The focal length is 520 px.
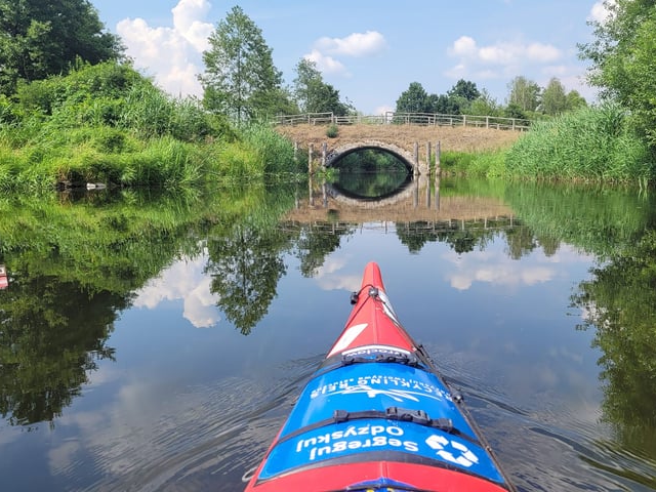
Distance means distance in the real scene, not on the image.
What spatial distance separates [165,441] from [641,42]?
51.0ft

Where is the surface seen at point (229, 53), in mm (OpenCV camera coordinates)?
(-8085, -15835, 43387)

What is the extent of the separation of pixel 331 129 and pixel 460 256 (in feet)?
92.5

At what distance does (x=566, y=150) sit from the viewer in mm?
18843

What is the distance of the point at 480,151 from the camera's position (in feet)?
106

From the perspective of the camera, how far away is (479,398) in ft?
9.07

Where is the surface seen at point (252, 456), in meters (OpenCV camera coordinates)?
(-0.32, 0.89, 2.23)

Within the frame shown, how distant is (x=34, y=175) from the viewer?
1389 cm

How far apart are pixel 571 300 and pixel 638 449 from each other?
2.54 metres

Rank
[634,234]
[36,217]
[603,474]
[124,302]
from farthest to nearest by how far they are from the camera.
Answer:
[36,217] → [634,234] → [124,302] → [603,474]

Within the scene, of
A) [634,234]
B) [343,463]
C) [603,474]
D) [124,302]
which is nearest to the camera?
[343,463]

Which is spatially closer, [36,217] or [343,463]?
[343,463]

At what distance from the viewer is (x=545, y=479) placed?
2.01 metres

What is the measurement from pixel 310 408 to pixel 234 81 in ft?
148

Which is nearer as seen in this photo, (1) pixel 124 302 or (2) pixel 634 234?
(1) pixel 124 302

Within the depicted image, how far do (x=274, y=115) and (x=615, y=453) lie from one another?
139ft

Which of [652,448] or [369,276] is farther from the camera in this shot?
[369,276]

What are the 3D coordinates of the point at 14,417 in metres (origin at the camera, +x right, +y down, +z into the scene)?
(-1.51, 0.83, 2.62)

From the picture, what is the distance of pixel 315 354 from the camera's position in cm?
348

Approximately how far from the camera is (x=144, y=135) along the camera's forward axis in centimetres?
1740

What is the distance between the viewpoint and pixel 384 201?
52.0 feet

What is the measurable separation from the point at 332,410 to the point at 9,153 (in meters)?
14.8

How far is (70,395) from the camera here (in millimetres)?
2867
